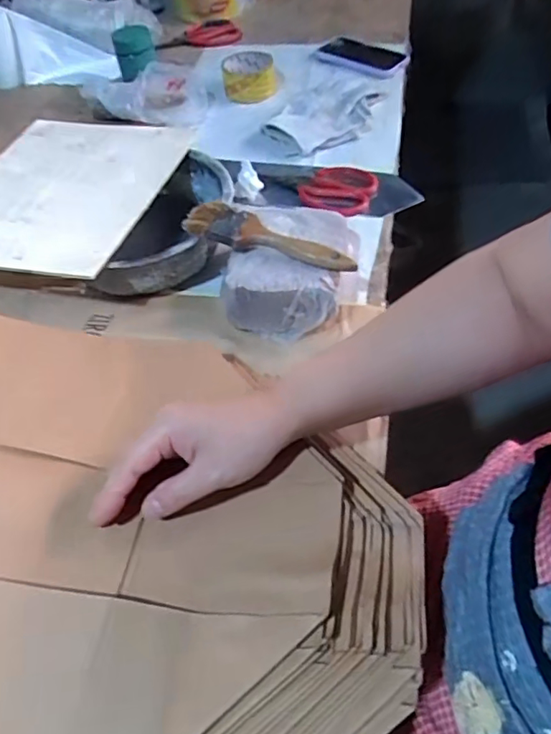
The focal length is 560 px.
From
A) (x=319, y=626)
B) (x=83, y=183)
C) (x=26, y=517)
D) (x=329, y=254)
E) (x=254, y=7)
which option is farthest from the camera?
(x=254, y=7)

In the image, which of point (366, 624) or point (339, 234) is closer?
point (366, 624)

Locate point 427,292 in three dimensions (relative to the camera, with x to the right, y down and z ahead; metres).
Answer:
(0.112, -0.055, 0.413)

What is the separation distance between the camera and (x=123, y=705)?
0.311 metres

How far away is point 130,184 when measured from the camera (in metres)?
0.670

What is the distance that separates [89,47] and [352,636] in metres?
1.262

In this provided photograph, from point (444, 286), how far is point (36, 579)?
34.2 cm

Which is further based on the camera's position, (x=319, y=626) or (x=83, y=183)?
(x=83, y=183)

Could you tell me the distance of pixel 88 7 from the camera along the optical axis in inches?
46.18

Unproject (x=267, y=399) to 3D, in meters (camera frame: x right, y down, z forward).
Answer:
(-0.005, 0.022, 0.385)

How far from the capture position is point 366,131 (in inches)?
32.10

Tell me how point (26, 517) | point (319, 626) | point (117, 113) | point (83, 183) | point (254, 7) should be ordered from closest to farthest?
point (319, 626) < point (26, 517) < point (83, 183) < point (117, 113) < point (254, 7)

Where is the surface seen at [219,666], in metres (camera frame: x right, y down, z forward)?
(-0.032, 0.173, 0.324)

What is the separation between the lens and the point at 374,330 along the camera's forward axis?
41.2cm

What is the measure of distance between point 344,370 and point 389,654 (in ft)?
0.601

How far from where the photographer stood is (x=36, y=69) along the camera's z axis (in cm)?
125.8

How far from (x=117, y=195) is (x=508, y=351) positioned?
480 millimetres

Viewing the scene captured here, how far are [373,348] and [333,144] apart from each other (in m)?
0.503

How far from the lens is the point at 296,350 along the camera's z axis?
577mm

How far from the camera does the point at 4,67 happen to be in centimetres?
125.3

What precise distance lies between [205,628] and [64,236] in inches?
17.56

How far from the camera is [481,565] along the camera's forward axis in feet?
1.288

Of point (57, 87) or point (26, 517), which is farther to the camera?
point (57, 87)
